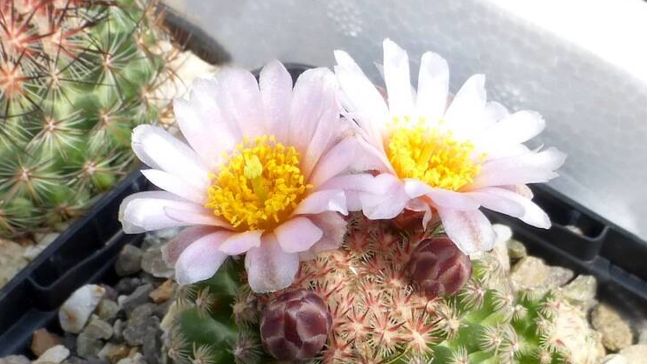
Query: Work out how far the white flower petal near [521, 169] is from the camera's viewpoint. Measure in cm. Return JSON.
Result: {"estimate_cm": 14.2}
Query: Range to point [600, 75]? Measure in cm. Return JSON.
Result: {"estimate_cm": 19.1}
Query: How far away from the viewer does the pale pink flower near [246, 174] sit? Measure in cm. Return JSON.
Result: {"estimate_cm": 14.1}
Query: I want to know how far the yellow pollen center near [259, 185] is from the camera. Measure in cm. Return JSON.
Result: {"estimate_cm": 14.2}
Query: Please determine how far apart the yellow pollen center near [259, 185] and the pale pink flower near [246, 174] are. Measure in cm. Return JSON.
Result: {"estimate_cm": 0.2}
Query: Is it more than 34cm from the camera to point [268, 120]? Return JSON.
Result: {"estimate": false}
